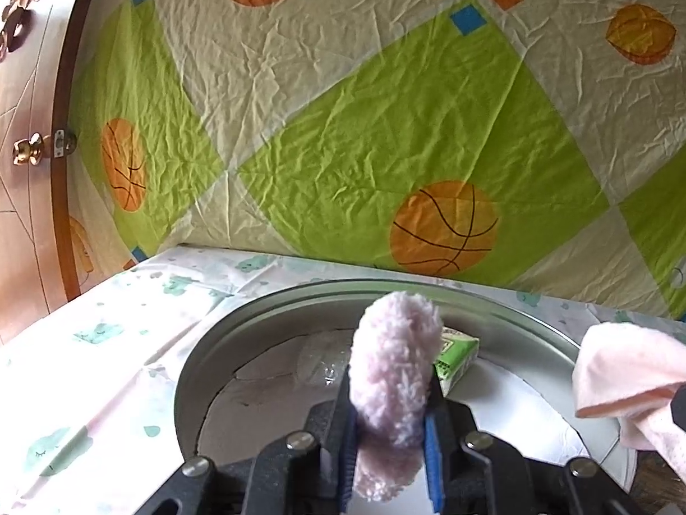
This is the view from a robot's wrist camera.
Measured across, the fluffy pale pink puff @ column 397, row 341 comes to 2.2 centimetres.
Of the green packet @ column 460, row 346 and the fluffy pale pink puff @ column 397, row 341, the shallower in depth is the fluffy pale pink puff.
